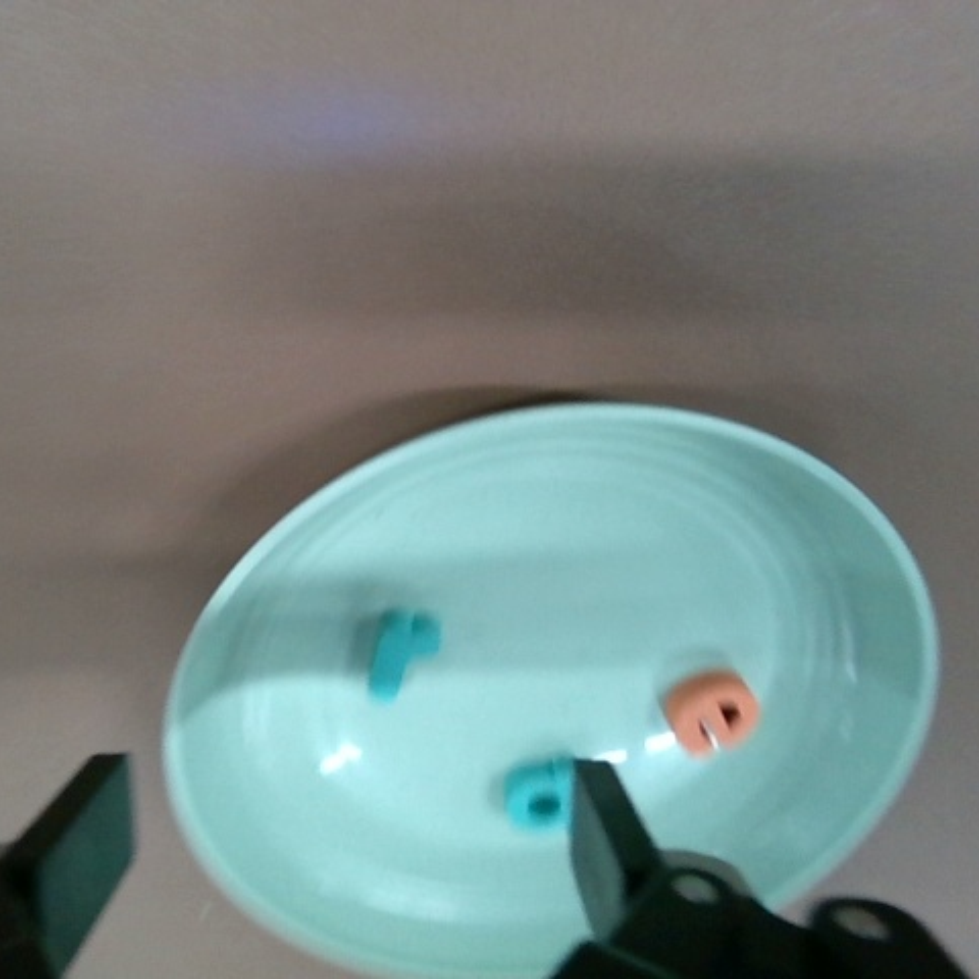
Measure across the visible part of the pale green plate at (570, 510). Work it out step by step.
Real size ≈ 19.5 cm
Opposite edges: (169, 796), (922, 579)
Size in pixels = √((922 − 169)² + (796 − 579)²) = 784 px
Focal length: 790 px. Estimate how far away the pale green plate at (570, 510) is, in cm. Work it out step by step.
Depth = focal length × real size ÷ size in pixels = 790 × 19.5 ÷ 784 = 19.6 cm
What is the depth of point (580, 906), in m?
0.258
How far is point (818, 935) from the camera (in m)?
0.097
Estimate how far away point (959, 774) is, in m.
0.254
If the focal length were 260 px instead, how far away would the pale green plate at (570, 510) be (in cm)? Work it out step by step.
Depth = focal length × real size ÷ size in pixels = 260 × 19.5 ÷ 784 = 6.5 cm
